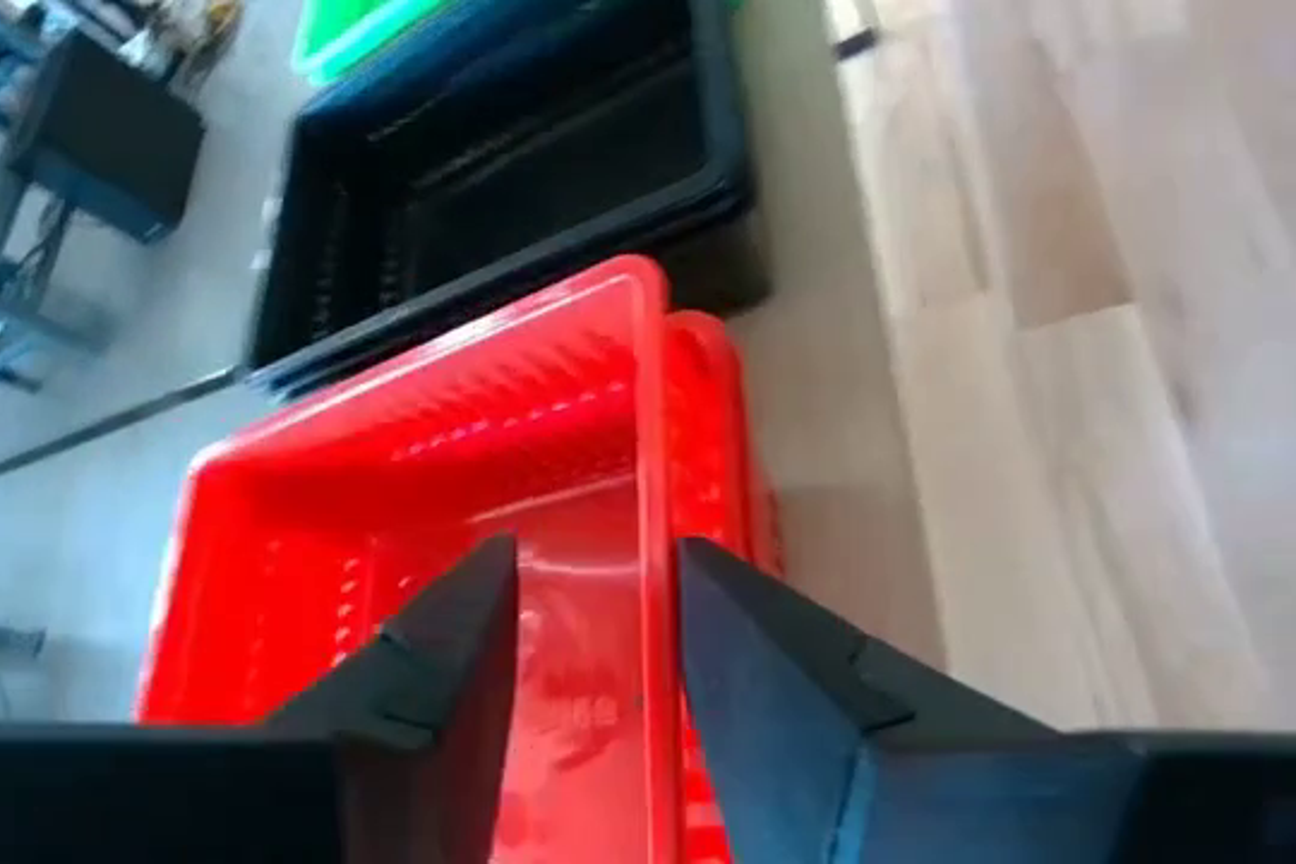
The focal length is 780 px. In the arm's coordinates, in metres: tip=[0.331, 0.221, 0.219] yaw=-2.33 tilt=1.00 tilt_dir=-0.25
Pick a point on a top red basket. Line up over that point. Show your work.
Top red basket: at (462, 490)
Spot straight below the gripper: (967, 736)
Offset right in the picture: about -0.075 m
Offset up in the picture: about 0.050 m
Picture right, in the arm's axes = (cos(yaw), sin(yaw)) = (cos(-2.33), sin(-2.33)) = (-0.688, -0.725)
Picture up, in the arm's axes = (-sin(yaw), cos(yaw)) = (0.725, -0.688)
Move = offset right * picture right + offset up * picture up = -0.075 * (-0.688, -0.725) + 0.050 * (0.725, -0.688) = (0.088, 0.020) m
New position = tip + move = (0.331, 0.221) + (0.088, 0.020) = (0.419, 0.241) m
Length of the move = sqrt(0.088^2 + 0.020^2) = 0.090 m
Lined up to begin with (within 0.02 m)? 0.090 >= 0.02, so no
